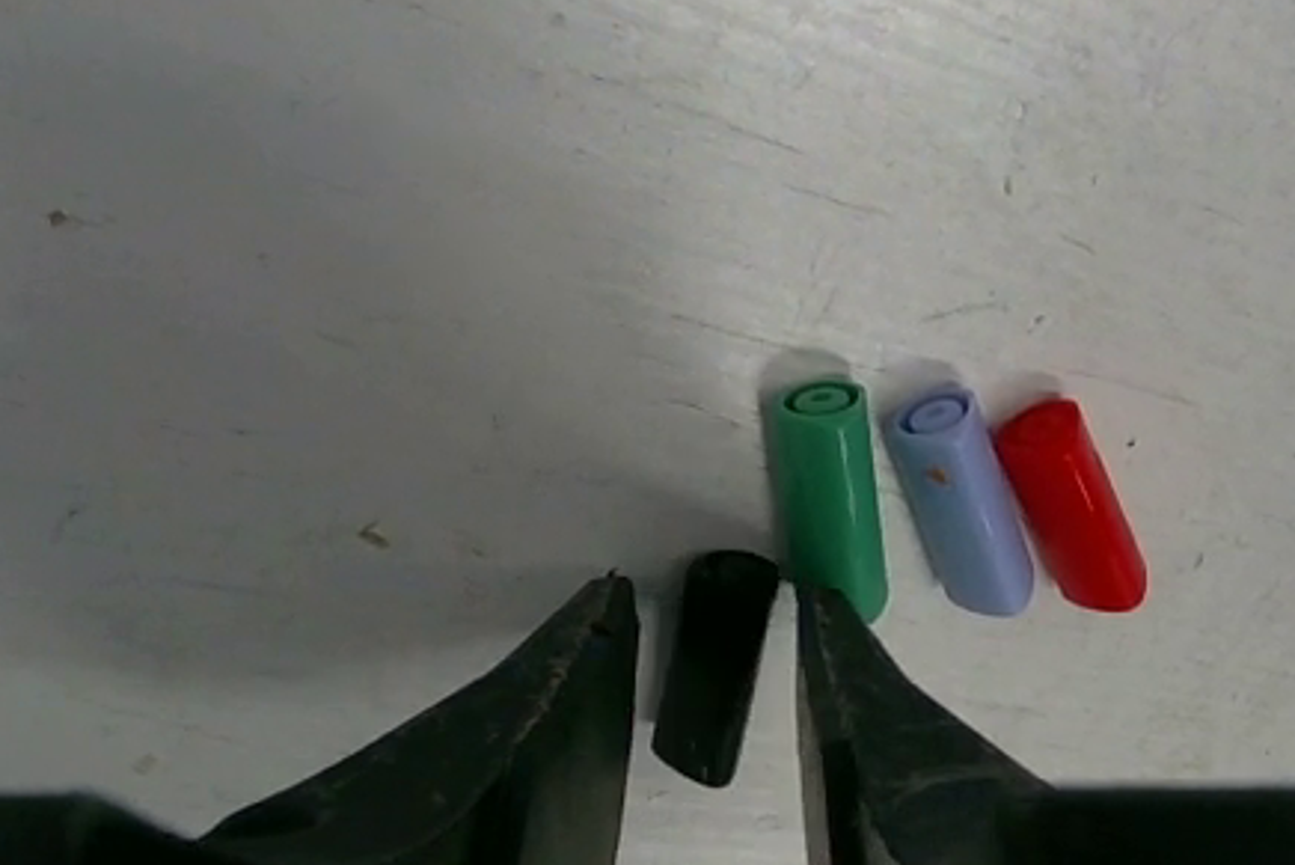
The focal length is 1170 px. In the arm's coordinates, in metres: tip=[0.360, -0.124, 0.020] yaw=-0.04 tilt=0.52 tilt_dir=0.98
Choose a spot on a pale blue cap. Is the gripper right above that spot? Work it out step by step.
Pale blue cap: pixel (963, 503)
Where the gripper would land: (711, 606)
Error right in the picture ≈ 0.032 m
Error up in the picture ≈ 0.012 m
Picture right, in the arm's axes = (cos(yaw), sin(yaw)) = (cos(-0.04), sin(-0.04)) = (0.999, -0.040)
Picture up, in the arm's axes = (-sin(yaw), cos(yaw)) = (0.040, 0.999)
Move = error right · picture right + error up · picture up = 0.032 · (0.999, -0.040) + 0.012 · (0.040, 0.999) = (0.032, 0.011) m
New position = tip + move = (0.360, -0.124) + (0.032, 0.011) = (0.392, -0.113) m
Distance to move = √(0.032² + 0.011²) = 0.034 m
Lined up (within 0.02 m)? 0.034 ≥ 0.02, so no
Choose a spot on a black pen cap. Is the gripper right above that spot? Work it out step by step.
Black pen cap: pixel (714, 670)
Where the gripper would land: (711, 606)
Error right in the picture ≈ -0.001 m
Error up in the picture ≈ -0.009 m
Picture right, in the arm's axes = (cos(yaw), sin(yaw)) = (cos(-0.04), sin(-0.04)) = (0.999, -0.040)
Picture up, in the arm's axes = (-sin(yaw), cos(yaw)) = (0.040, 0.999)
Move = error right · picture right + error up · picture up = -0.001 · (0.999, -0.040) + (-0.009) · (0.040, 0.999) = (-0.001, -0.009) m
New position = tip + move = (0.360, -0.124) + (-0.001, -0.009) = (0.359, -0.133) m
Distance to move = √((-0.001)² + (-0.009)²) = 0.009 m
Lined up (within 0.02 m)? 0.009 < 0.02, so yes
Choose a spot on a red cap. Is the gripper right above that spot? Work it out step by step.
Red cap: pixel (1073, 503)
Where the gripper would land: (711, 606)
Error right in the picture ≈ 0.049 m
Error up in the picture ≈ 0.010 m
Picture right, in the arm's axes = (cos(yaw), sin(yaw)) = (cos(-0.04), sin(-0.04)) = (0.999, -0.040)
Picture up, in the arm's axes = (-sin(yaw), cos(yaw)) = (0.040, 0.999)
Move = error right · picture right + error up · picture up = 0.049 · (0.999, -0.040) + 0.010 · (0.040, 0.999) = (0.049, 0.008) m
New position = tip + move = (0.360, -0.124) + (0.049, 0.008) = (0.409, -0.116) m
Distance to move = √(0.049² + 0.008²) = 0.050 m
Lined up (within 0.02 m)? 0.050 ≥ 0.02, so no
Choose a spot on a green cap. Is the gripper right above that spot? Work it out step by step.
Green cap: pixel (830, 497)
Where the gripper would land: (711, 606)
Error right in the picture ≈ 0.014 m
Error up in the picture ≈ 0.016 m
Picture right, in the arm's axes = (cos(yaw), sin(yaw)) = (cos(-0.04), sin(-0.04)) = (0.999, -0.040)
Picture up, in the arm's axes = (-sin(yaw), cos(yaw)) = (0.040, 0.999)
Move = error right · picture right + error up · picture up = 0.014 · (0.999, -0.040) + 0.016 · (0.040, 0.999) = (0.015, 0.015) m
New position = tip + move = (0.360, -0.124) + (0.015, 0.015) = (0.375, -0.109) m
Distance to move = √(0.015² + 0.015²) = 0.021 m
Lined up (within 0.02 m)? 0.021 ≥ 0.02, so no
